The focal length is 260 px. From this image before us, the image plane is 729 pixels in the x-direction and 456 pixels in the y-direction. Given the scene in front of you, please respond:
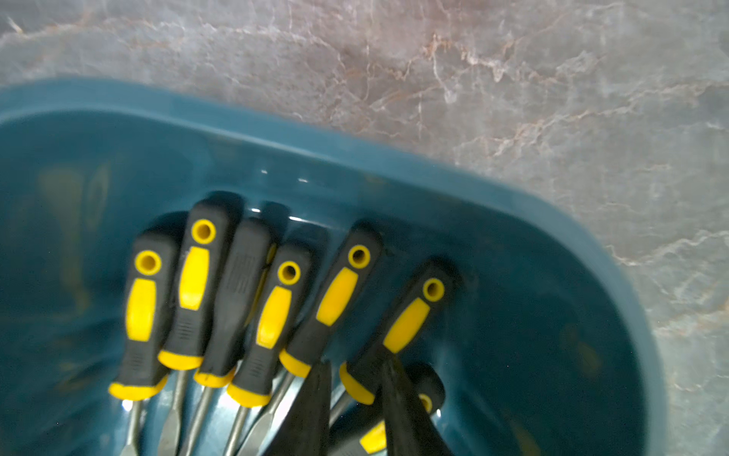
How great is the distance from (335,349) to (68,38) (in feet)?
0.538

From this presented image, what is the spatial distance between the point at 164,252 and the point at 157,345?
0.110 ft

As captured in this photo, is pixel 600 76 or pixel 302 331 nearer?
pixel 302 331

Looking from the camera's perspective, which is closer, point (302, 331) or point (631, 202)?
point (302, 331)

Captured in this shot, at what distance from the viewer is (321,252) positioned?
0.106 metres

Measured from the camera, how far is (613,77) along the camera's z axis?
0.127 meters

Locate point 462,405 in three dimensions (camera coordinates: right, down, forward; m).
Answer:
(0.040, 0.068, 0.107)

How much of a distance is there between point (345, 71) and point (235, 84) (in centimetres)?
4.8

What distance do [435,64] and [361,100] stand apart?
0.124 feet

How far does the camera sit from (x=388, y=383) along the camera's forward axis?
0.083m

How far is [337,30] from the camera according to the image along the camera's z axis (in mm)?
113

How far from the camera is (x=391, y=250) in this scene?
0.108 meters

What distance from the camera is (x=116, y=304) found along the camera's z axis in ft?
0.307

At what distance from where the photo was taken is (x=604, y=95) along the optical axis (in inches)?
4.98

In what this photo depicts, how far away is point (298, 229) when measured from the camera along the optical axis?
0.106 meters

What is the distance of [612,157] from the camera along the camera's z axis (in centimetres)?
12.8

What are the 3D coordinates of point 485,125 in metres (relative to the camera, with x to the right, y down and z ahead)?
(0.056, -0.045, 0.121)

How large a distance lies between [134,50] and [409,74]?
0.118 meters

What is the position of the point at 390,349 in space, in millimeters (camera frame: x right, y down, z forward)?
(10, 44, 100)

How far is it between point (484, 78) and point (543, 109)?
0.105 ft
